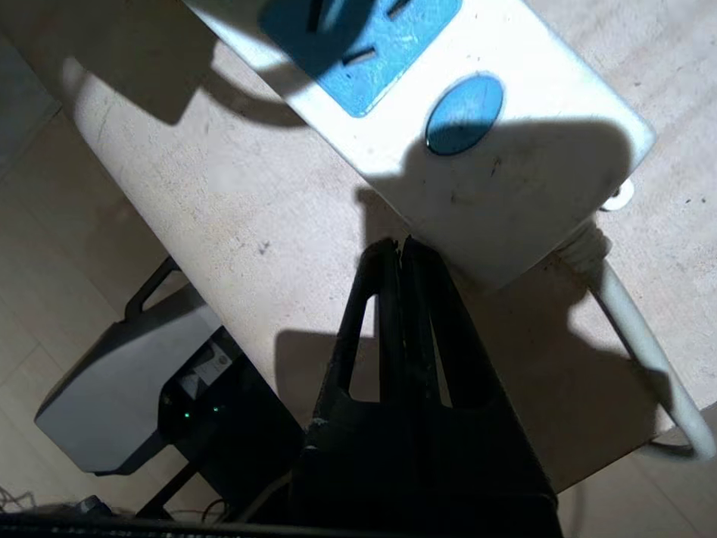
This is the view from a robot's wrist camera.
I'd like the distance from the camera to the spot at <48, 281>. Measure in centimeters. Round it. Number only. 102
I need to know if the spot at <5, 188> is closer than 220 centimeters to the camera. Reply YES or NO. YES
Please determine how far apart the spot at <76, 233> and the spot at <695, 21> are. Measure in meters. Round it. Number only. 1.10
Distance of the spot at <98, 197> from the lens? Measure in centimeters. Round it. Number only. 96
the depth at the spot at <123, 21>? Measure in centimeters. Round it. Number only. 12
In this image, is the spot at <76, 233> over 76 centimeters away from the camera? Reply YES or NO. YES
